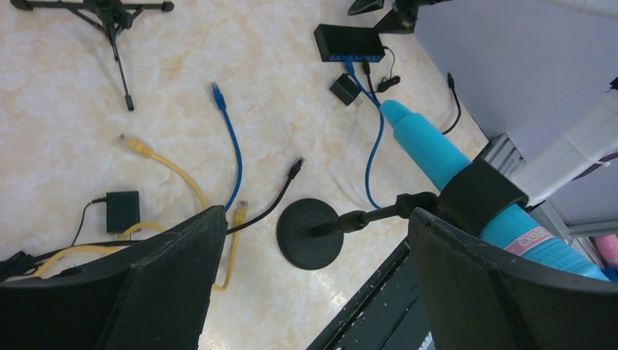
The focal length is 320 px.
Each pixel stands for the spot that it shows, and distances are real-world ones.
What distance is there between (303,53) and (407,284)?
0.458 metres

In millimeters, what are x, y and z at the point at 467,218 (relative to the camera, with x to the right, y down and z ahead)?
(106, 30, 217)

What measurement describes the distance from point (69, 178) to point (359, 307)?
0.441 metres

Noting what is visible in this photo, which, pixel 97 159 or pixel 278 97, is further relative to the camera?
pixel 278 97

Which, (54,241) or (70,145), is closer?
(54,241)

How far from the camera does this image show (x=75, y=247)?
1.152 feet

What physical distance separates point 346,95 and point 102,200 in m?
0.419

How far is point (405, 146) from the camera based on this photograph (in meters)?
0.280

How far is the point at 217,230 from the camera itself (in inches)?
5.46

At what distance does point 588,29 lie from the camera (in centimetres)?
57.6

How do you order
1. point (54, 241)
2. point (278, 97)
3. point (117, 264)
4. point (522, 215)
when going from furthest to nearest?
point (278, 97) > point (54, 241) > point (522, 215) > point (117, 264)

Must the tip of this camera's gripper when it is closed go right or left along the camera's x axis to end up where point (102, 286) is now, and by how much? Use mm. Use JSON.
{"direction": "left", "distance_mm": 45}

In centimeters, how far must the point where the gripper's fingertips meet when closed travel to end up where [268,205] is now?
33.9

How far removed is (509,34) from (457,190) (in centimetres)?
62.1

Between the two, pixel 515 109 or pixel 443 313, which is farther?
pixel 515 109

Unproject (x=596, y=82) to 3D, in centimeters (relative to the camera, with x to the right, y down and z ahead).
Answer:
(55.3, -18.1, 61.0)

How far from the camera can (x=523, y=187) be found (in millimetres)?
484

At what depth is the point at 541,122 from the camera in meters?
0.717

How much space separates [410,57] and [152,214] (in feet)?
2.044

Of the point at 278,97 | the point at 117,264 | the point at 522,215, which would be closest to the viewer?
the point at 117,264

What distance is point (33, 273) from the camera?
0.341m

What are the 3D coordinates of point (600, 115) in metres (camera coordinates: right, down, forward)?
(0.355, -0.074, 0.385)

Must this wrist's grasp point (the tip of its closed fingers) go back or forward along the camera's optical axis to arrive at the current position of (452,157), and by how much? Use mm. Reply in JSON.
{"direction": "forward", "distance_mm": 95}

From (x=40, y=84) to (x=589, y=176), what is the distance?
1030mm

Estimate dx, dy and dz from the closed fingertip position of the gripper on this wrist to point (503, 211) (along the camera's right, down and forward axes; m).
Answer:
(0.125, 0.004, 0.056)

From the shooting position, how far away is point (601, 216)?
2.411ft

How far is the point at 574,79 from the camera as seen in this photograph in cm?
63.0
